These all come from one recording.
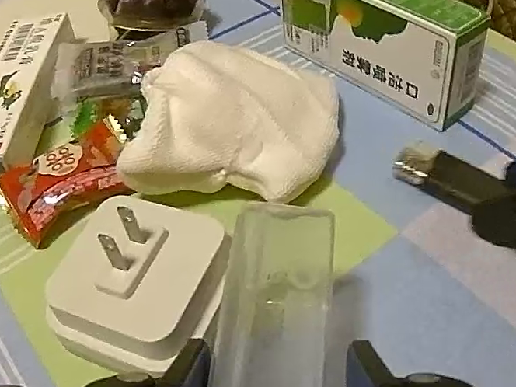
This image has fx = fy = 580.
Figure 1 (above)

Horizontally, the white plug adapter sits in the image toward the left.
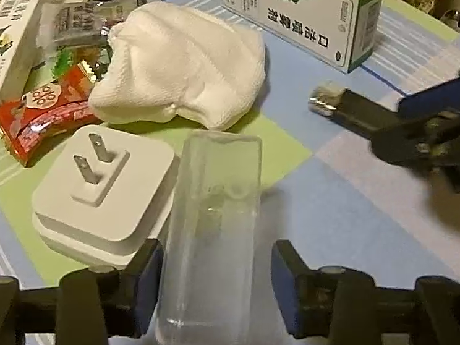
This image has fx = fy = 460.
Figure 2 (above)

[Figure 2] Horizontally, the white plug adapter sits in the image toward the left.
